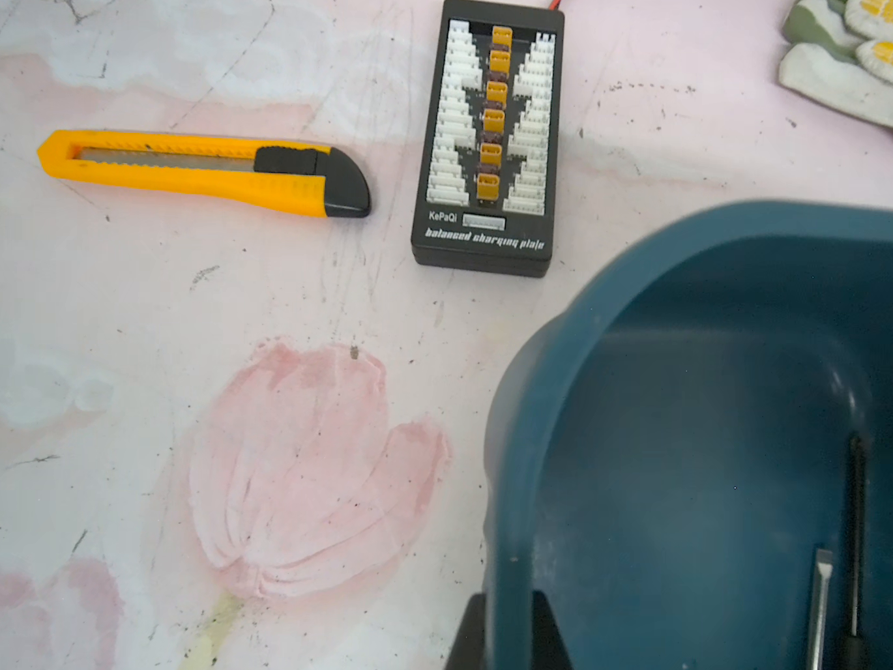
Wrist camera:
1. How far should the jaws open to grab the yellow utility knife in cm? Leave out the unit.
2.9
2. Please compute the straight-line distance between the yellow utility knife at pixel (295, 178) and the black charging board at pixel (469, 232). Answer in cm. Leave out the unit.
8.9
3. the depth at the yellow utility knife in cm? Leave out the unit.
21.2
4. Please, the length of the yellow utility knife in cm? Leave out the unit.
16.2
